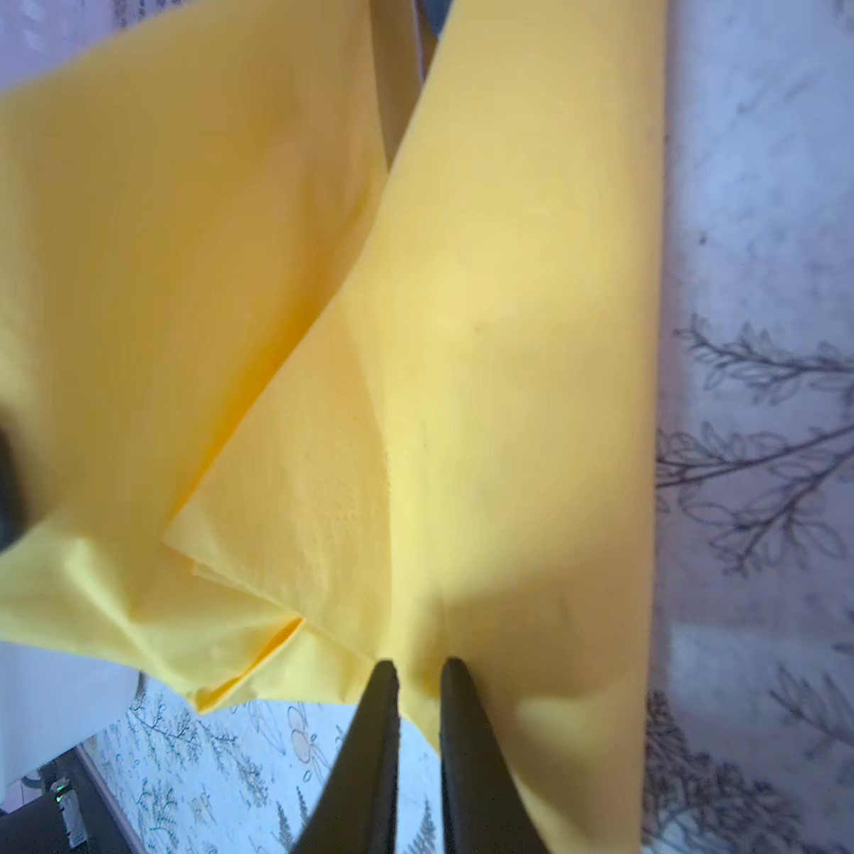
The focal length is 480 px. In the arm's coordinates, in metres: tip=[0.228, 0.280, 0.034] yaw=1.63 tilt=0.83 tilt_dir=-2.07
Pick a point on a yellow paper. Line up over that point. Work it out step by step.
Yellow paper: at (305, 535)
Where the gripper would land: (478, 645)
Gap right in the picture ≈ -0.028 m
Gap up in the picture ≈ 0.025 m
Picture right, in the arm's axes = (cos(yaw), sin(yaw)) = (cos(1.63), sin(1.63)) = (-0.059, 0.998)
Picture up, in the arm's axes = (-sin(yaw), cos(yaw)) = (-0.998, -0.059)
Move = gap right × picture right + gap up × picture up = -0.028 × (-0.059, 0.998) + 0.025 × (-0.998, -0.059) = (-0.023, -0.029) m
Goal = tip + move = (0.228, 0.280) + (-0.023, -0.029) = (0.205, 0.251) m
Distance to move = √((-0.023)² + (-0.029)²) = 0.037 m
Lined up to begin with (within 0.02 m)? 0.037 ≥ 0.02, so no
